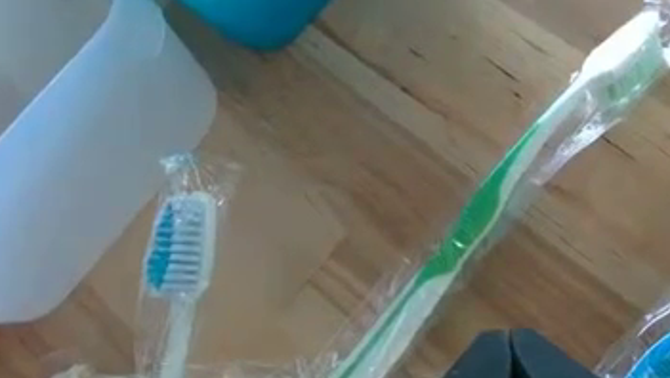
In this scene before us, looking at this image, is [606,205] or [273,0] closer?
[606,205]

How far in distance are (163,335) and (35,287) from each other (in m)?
0.045

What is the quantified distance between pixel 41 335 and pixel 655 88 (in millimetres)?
226

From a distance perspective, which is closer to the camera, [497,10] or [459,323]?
[459,323]

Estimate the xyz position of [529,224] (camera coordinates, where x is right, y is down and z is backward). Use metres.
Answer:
(0.061, 0.011, -0.188)

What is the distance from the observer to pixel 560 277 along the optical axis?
18.0cm

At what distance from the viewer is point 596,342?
17.1 centimetres

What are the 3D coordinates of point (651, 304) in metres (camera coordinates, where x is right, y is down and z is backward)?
(0.094, 0.034, -0.168)

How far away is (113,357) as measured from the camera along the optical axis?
0.733 feet

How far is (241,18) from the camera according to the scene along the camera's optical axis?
21.5 cm

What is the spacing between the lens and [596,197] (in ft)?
0.602

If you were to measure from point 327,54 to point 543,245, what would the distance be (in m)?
0.104

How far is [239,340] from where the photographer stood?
8.24 inches

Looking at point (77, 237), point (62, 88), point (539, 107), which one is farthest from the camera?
point (77, 237)

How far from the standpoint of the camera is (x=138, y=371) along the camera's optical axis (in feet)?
0.710

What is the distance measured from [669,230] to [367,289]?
0.097 metres

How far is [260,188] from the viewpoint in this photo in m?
0.224

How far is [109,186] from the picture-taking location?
0.216m

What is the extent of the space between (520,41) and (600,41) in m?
0.027

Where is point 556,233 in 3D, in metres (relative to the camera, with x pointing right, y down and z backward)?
(0.069, 0.014, -0.184)

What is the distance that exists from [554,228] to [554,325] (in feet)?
0.100

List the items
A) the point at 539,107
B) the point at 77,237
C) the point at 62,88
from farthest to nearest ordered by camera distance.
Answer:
the point at 77,237 → the point at 539,107 → the point at 62,88

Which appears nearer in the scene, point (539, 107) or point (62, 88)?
point (62, 88)
